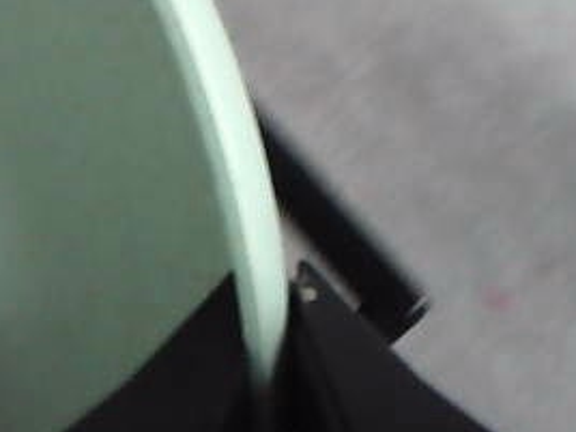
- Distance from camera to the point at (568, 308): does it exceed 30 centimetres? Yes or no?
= yes
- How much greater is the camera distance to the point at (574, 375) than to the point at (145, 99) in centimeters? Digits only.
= 27.2
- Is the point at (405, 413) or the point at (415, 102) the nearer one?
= point at (405, 413)
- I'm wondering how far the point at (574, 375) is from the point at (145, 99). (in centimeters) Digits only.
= 31.5
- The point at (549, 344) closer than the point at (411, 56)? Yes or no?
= yes
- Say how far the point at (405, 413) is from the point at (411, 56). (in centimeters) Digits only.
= 40.5
